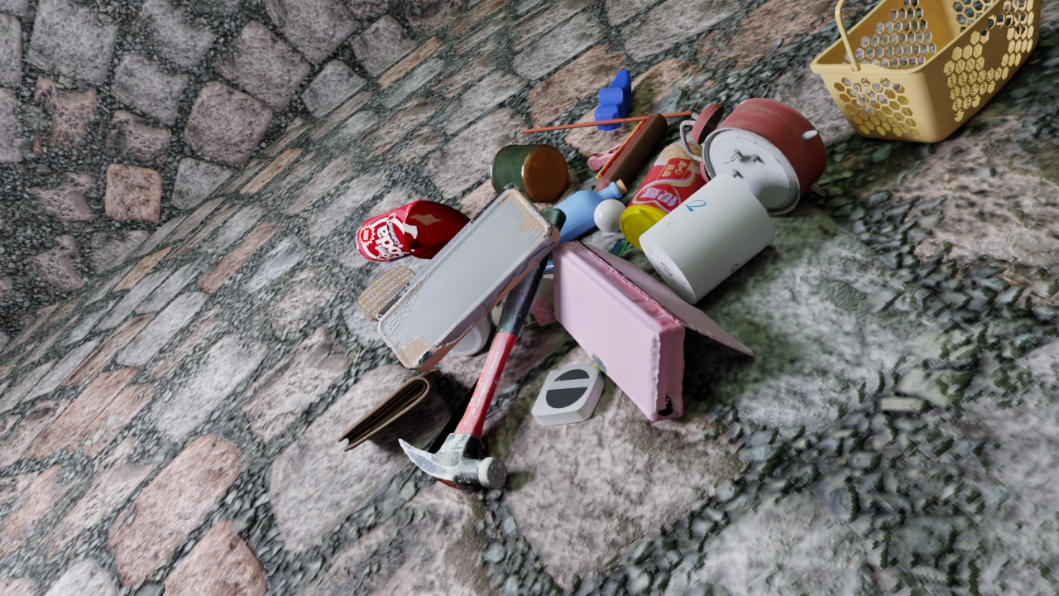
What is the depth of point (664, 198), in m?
0.809
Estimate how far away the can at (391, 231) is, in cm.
121.7
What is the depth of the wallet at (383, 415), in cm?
84.6
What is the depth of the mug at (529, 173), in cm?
109.4
